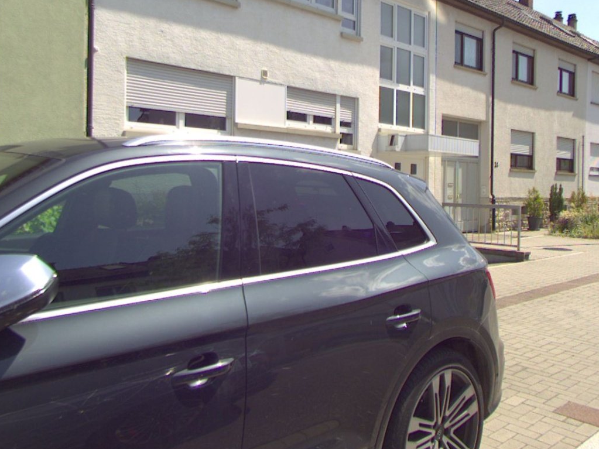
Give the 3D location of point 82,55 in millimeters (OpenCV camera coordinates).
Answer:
(-3593, -2686, 9286)

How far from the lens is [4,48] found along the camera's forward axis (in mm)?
8424

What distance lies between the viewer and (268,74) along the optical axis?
1219cm

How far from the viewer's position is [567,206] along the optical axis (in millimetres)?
23175

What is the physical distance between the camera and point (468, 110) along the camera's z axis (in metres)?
17.8

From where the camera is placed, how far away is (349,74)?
14022mm

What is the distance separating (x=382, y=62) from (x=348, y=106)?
178 centimetres

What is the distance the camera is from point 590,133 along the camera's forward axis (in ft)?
79.7

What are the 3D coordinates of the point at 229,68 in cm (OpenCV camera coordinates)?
(-142, -303, 1152)

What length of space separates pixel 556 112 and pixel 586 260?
11943mm

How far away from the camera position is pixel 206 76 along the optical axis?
36.8 feet

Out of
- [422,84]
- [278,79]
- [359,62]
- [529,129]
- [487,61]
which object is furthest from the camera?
[529,129]

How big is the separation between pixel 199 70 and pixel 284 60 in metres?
2.24

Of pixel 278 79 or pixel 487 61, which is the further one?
pixel 487 61

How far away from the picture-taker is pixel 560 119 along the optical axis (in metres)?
22.3

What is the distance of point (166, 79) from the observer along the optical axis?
1057cm

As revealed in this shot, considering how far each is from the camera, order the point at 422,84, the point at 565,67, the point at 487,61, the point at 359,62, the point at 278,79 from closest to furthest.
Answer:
the point at 278,79 → the point at 359,62 → the point at 422,84 → the point at 487,61 → the point at 565,67

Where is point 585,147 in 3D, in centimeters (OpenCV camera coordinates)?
(1150, -300, 2397)

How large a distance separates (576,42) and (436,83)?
887 cm

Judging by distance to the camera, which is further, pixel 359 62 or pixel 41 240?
pixel 359 62

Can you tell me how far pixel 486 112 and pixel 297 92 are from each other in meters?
8.24

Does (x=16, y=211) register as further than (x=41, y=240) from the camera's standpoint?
No

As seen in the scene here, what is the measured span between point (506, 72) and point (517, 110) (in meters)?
1.39
